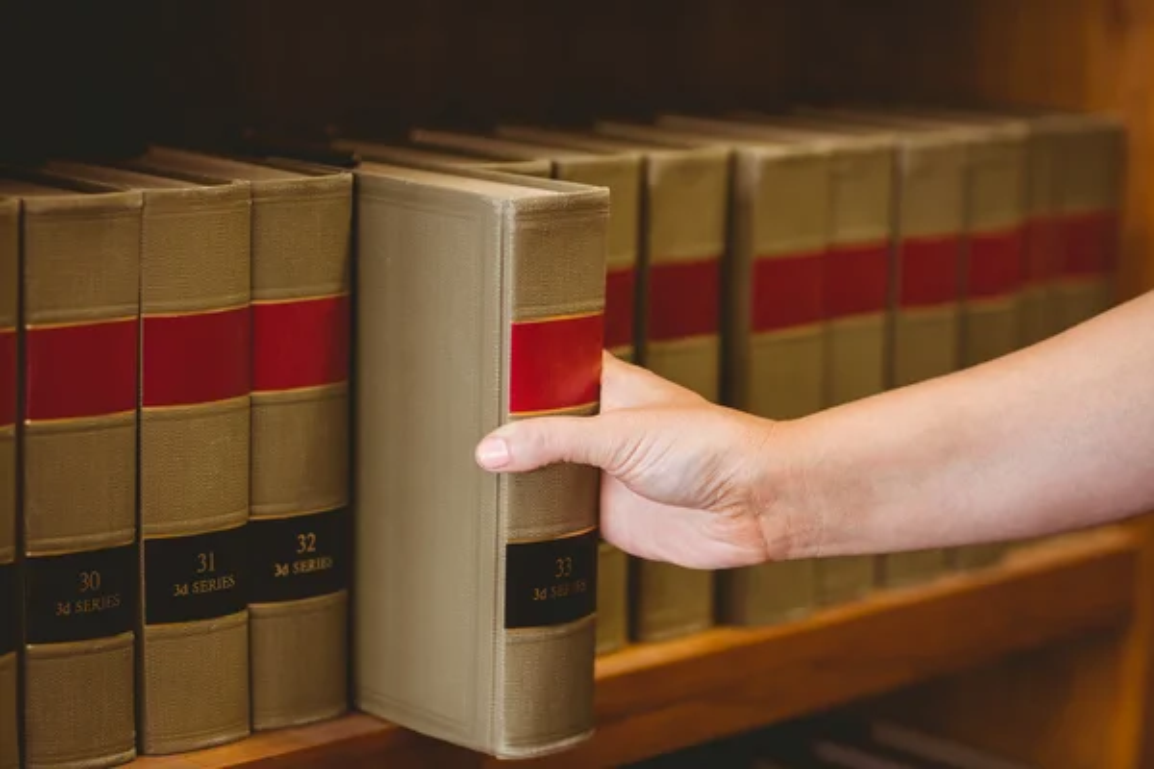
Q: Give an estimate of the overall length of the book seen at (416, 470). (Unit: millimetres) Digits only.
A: 261
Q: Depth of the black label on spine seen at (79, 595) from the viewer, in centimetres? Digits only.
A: 136.2
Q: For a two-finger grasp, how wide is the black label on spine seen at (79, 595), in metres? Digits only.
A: 0.051
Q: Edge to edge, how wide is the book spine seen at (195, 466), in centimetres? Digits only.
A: 4.6
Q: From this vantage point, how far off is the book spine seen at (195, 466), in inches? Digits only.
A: 54.4
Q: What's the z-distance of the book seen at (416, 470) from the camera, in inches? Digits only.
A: 56.0
